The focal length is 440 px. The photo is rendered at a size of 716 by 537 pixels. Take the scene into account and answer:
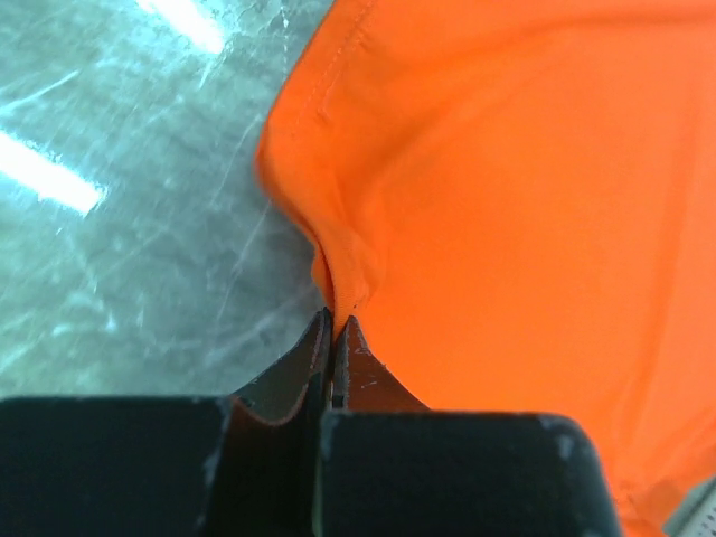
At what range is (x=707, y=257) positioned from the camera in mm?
341

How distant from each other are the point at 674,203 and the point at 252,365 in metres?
0.305

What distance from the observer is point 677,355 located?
373mm

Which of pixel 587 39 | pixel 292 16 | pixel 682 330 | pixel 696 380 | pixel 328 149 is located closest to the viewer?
pixel 292 16

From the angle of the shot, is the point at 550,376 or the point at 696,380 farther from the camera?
the point at 696,380

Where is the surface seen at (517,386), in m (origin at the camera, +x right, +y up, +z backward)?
(0.113, -0.081, -0.307)

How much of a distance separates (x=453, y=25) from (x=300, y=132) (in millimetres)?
87

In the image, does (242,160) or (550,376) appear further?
(550,376)

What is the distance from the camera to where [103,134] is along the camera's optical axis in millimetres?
166

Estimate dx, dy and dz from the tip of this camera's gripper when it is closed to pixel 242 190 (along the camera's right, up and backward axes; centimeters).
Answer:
(-4.4, 5.3, -4.3)

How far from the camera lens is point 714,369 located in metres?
0.404

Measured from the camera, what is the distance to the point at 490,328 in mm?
277

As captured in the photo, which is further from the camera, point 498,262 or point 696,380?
point 696,380

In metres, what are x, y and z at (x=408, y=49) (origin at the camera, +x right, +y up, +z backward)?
(0.024, 0.099, -0.195)

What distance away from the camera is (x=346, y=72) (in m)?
0.189

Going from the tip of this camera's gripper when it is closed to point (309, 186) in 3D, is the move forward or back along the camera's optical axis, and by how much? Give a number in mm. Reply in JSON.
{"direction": "forward", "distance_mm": 43}

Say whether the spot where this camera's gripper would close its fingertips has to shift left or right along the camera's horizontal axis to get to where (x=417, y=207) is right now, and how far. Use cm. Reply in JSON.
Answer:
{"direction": "right", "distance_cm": 3.8}

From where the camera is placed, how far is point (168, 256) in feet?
0.626

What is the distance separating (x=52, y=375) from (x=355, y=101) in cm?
18.1

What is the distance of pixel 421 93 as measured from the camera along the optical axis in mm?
205

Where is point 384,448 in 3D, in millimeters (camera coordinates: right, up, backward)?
(2, -13, -32)

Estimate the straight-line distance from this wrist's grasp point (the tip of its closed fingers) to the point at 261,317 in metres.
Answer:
0.080

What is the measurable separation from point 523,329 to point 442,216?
10.9 centimetres

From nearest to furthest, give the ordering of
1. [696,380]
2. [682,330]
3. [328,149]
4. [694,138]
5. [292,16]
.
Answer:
[292,16], [328,149], [694,138], [682,330], [696,380]

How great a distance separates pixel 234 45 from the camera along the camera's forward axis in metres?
0.172

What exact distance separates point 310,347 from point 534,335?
0.757 feet

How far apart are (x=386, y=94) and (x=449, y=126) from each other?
3.8cm
